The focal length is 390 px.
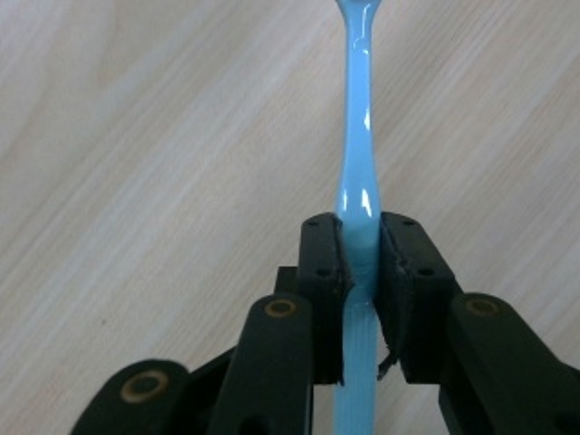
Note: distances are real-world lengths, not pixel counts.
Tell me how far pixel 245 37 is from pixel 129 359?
0.129 metres

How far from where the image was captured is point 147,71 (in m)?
0.152

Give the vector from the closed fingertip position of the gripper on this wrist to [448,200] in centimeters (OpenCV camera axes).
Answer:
(3.9, -1.3, 3.1)

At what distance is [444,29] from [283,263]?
106 mm

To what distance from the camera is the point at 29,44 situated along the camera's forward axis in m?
0.156

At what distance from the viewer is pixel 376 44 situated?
0.144 meters

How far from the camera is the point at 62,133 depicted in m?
0.155

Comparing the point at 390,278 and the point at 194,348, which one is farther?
the point at 194,348

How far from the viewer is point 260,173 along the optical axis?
0.148m

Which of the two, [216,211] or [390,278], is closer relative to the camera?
[390,278]

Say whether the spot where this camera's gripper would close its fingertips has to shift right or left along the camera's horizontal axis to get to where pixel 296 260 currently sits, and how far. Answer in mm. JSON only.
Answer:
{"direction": "left", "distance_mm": 18}

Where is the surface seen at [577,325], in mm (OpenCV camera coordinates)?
(108, 41, 137)

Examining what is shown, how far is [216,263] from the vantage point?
0.491ft

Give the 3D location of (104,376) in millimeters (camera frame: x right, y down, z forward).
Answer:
(-69, 59, 153)

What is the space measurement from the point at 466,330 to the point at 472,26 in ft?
0.419

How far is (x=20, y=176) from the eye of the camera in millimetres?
157

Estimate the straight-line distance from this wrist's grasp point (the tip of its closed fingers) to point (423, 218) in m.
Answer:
0.043

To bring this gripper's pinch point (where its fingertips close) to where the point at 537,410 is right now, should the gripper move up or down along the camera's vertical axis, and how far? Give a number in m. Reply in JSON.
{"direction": "down", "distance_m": 0.017}

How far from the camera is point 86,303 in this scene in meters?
0.154

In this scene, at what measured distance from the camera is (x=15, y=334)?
0.157 m

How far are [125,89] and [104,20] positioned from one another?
0.027m

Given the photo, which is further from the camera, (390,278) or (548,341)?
(548,341)

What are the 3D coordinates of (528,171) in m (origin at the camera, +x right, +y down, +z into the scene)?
(0.089, -0.017, 0.139)

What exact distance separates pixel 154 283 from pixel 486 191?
12.9cm

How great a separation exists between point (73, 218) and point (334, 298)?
0.410 ft
